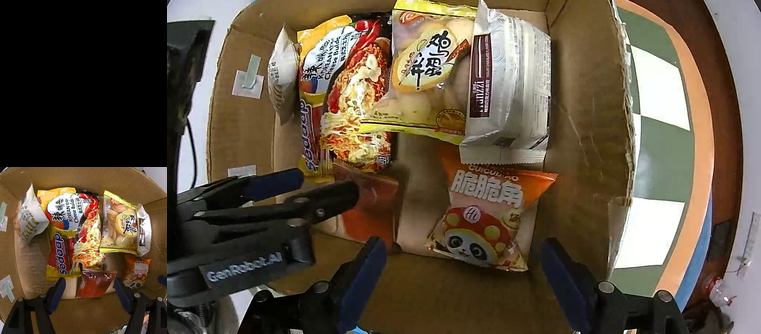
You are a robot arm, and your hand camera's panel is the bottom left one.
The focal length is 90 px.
Operator: Which is further off, the dark red packet at (96, 283) or the Korean cheese noodle pack at (78, 224)? Use a full sentence.
Robot: In terms of distance to the camera, between the dark red packet at (96, 283) and the Korean cheese noodle pack at (78, 224) the larger belongs to the dark red packet.
Operator: is the Sedaap noodle pack at (60, 256) closer than 5 cm to the camera
Answer yes or no.
Robot: No
Operator: Can you tell how far the white bag at (29, 220) is from the camera? No need to be exact. Use a full sentence.
Robot: In camera coordinates, the white bag at (29, 220) has a depth of 10 cm.
Operator: what is distance of the cardboard box at (31, 261) to the camera
No need to be exact. Use a full sentence.
Robot: The distance from the camera to the cardboard box at (31, 261) is 15 cm.
Operator: What's the camera's distance to the yellow biscuit bag at (118, 226)? No need to be exact. Use a full sentence.
Robot: The yellow biscuit bag at (118, 226) appears at a camera distance of 13 cm.
Operator: Let me know the depth of the orange panda chip bag at (137, 271). No need to be exact. Use a full sentence.
Robot: Along the camera's viewing axis, the orange panda chip bag at (137, 271) is 15 cm out.
